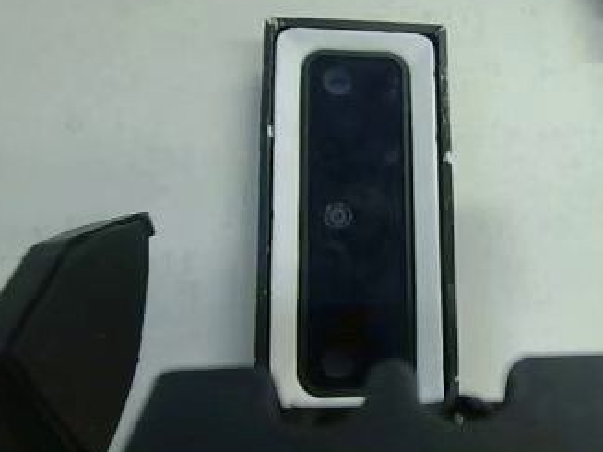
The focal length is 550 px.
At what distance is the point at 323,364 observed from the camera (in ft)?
0.440

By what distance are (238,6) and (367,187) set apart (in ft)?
0.252

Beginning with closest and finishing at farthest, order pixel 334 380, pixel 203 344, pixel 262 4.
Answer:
1. pixel 334 380
2. pixel 203 344
3. pixel 262 4

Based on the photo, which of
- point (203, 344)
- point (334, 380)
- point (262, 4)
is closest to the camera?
point (334, 380)

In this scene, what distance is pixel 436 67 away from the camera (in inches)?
5.78

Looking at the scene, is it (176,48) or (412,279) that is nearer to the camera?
(412,279)

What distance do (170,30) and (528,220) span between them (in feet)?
0.403

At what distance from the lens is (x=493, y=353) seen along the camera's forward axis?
15.1 centimetres

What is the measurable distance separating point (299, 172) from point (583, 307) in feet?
0.307

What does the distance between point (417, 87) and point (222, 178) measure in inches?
2.44

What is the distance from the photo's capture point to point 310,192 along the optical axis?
5.61 inches

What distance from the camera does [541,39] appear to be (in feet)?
0.563

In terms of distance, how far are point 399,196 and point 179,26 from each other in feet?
0.289

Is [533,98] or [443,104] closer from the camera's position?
[443,104]

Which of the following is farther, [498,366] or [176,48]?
[176,48]

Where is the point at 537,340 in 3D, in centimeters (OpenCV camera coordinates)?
(6.9, 3.4, 15.2)

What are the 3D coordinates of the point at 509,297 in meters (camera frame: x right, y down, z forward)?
(0.061, 0.021, 0.154)

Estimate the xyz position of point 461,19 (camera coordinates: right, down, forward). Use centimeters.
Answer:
(5.2, -6.8, 17.4)

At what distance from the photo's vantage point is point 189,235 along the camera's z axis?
6.43 inches

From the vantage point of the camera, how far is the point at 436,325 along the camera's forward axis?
134mm

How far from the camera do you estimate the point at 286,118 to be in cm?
14.6

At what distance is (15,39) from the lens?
0.582 ft
